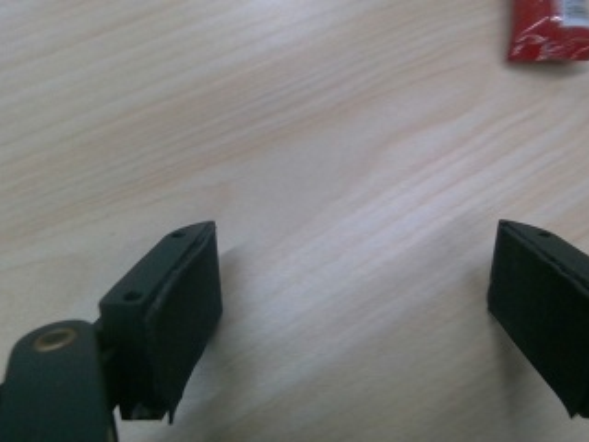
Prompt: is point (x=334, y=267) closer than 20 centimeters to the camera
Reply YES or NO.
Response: YES

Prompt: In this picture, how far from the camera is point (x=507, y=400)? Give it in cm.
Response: 9.6 centimeters

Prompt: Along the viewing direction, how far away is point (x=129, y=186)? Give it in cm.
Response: 12.2 centimeters

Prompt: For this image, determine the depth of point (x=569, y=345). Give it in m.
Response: 0.066 meters

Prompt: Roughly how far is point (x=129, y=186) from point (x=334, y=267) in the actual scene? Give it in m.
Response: 0.065 meters

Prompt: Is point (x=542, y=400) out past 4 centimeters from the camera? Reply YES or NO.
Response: YES

